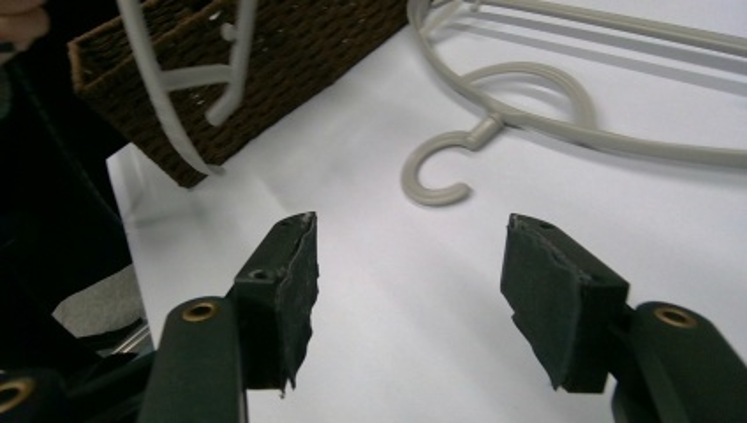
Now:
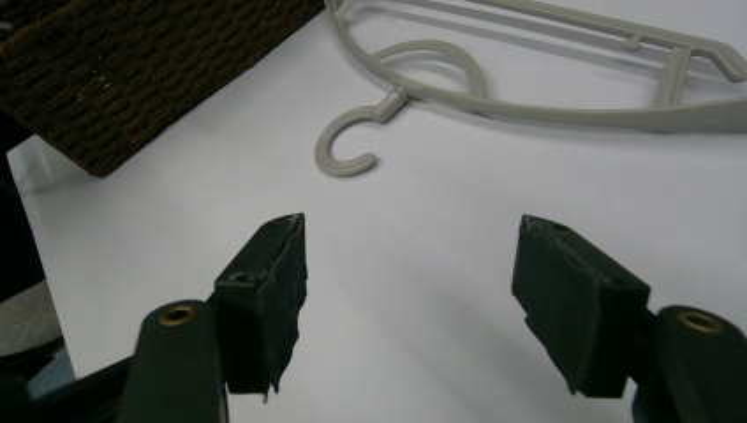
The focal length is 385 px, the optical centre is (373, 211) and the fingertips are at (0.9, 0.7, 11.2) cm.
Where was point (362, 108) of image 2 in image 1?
[452, 133]
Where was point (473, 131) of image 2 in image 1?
[577, 164]
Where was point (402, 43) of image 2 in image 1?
[496, 65]
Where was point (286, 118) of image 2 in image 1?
[370, 139]
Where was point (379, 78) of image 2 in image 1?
[471, 102]
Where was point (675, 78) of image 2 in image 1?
out of view
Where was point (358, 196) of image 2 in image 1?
[449, 229]
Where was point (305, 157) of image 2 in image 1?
[391, 182]
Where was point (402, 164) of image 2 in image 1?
[497, 197]
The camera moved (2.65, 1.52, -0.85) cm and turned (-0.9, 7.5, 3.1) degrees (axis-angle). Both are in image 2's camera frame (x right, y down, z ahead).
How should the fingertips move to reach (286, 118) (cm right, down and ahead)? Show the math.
Same point in image 1: (370, 139)
Lens distortion: small
With the camera's turn undone = (370, 139) rotated by (0.9, -7.5, -3.1) degrees = (315, 134)
Disparity in x = 315 - 286 = 29 px
Pixels from centre = 315 - 373 = -58 px
Depth = (focal length * move right - pixels from centre * move ahead) / disparity = (385 * 2.65 - (-58) * (-0.85)) / 29 = (1020.25 - 49.3) / 29 = 970.95 / 29 = 33.5 cm
Right of the camera = (x - centre x) * depth / focal length = (286 - 373) * 33.5 / 385 = -7.6 cm
Down from the camera = (y - centre y) * depth / focal length = (118 - 211) * 33.5 / 385 = -8.1 cm
Offset = (right, down, depth) - fingertips = (-7.6, -8.1, 33.5) - (0.9, 0.7, 11.2) = (-8.5, -8.8, 22.3) cm
Would the fingertips close on that exact spot? no
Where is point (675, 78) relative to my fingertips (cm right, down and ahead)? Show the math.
Same point in image 1: out of view, so can't triangulate
Estimated depth ≈ 20.8 cm
Right of the camera ≈ 16.6 cm
Down from the camera ≈ -7.3 cm
Offset = (right, down, depth) - fingertips = (16.6, -7.3, 20.8) - (0.9, 0.7, 11.2) = (15.7, -8.0, 9.6) cm
Would the fingertips close on that exact spot? no
